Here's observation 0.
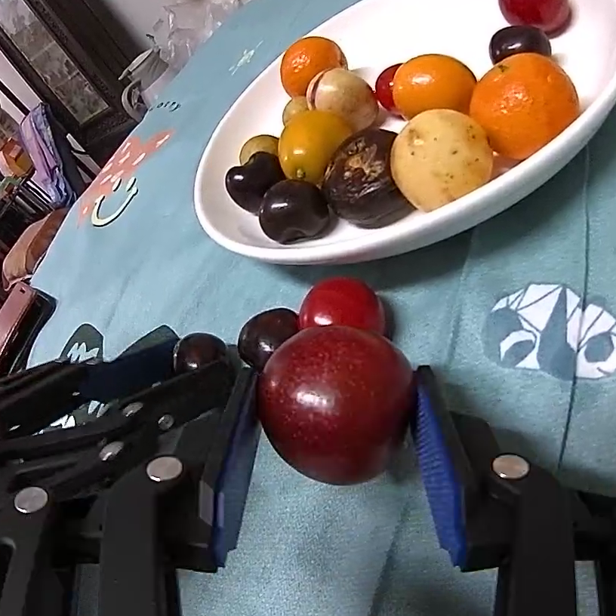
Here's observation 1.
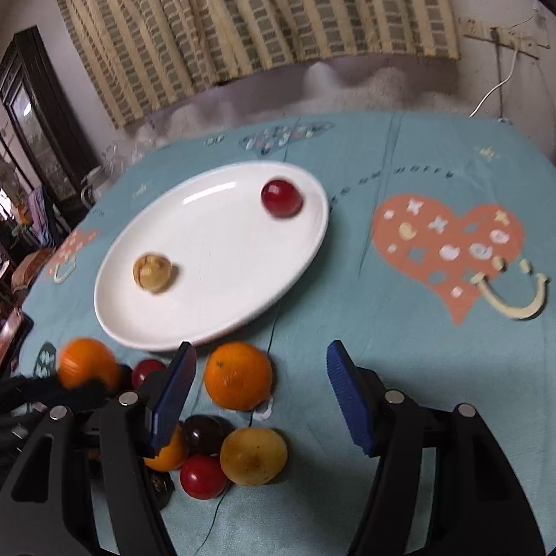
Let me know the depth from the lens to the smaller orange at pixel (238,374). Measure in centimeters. 14.4 centimetres
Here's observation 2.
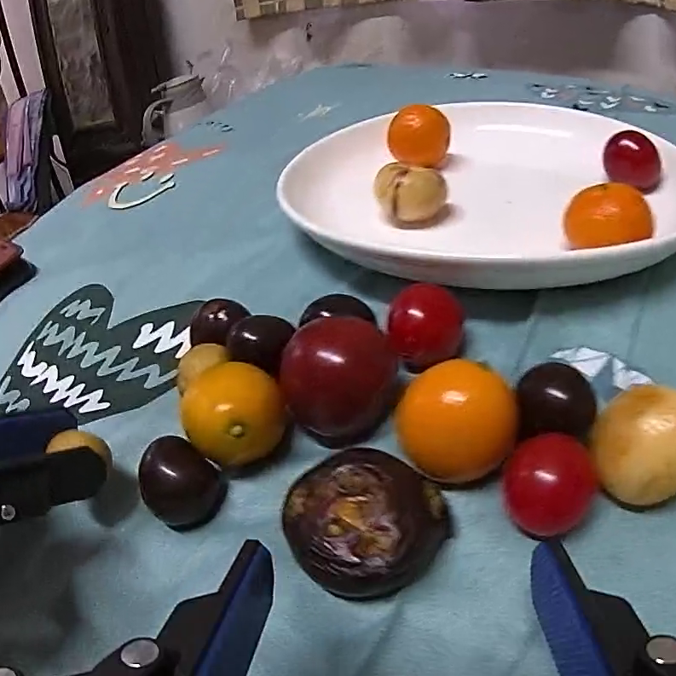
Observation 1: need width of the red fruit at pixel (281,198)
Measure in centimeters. 4.4 centimetres
